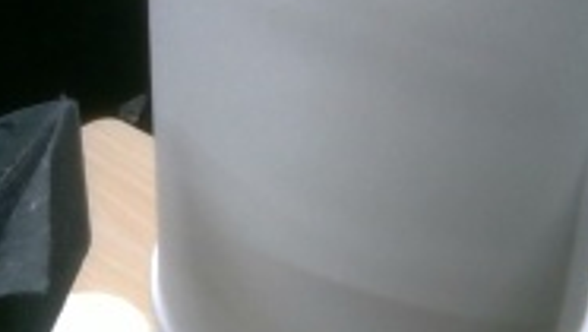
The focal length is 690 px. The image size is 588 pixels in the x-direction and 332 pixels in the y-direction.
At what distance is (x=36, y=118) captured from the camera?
0.089 metres

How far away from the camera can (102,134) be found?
703 millimetres

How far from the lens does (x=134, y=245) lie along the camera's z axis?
572mm

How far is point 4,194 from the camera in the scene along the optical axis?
76mm

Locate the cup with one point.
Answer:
(384,26)

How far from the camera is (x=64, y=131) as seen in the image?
0.090 meters
